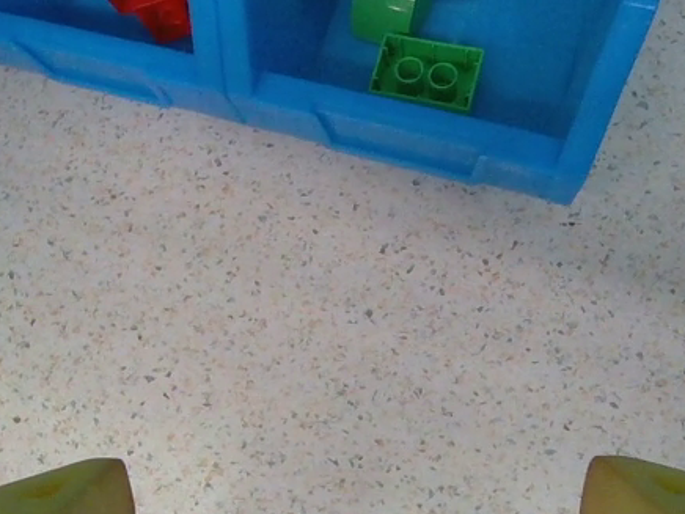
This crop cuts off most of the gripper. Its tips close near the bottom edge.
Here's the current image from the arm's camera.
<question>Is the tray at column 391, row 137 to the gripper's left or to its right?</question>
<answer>Right.</answer>
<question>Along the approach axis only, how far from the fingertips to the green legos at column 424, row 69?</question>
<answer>241 mm.</answer>
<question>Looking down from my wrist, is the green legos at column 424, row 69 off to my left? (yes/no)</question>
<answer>No.</answer>
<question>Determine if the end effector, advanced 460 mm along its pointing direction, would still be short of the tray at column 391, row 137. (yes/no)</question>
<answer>No.</answer>
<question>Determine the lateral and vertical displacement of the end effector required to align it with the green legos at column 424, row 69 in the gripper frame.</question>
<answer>Right 36 mm, then up 23 mm.</answer>
